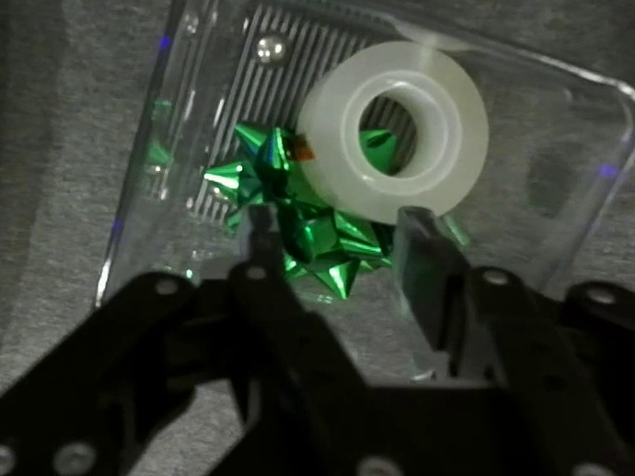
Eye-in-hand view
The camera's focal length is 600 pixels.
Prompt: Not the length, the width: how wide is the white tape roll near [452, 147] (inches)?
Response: about 2.3 inches

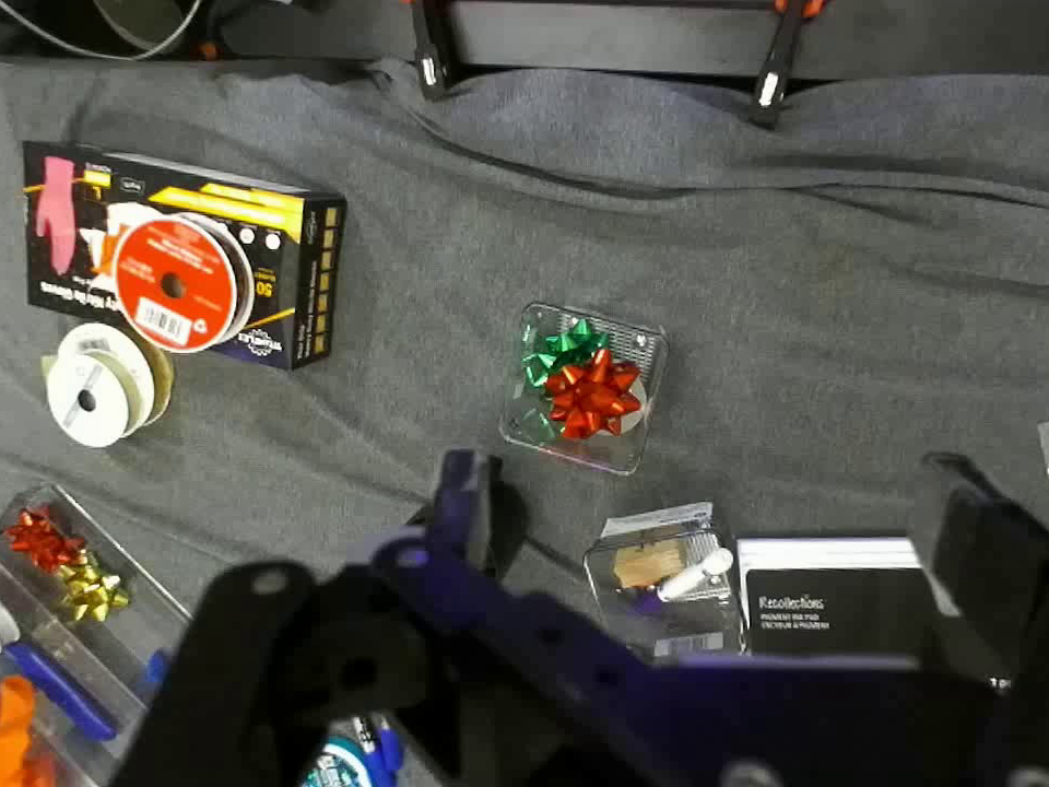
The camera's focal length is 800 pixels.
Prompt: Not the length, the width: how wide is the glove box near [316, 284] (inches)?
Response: about 5.2 inches

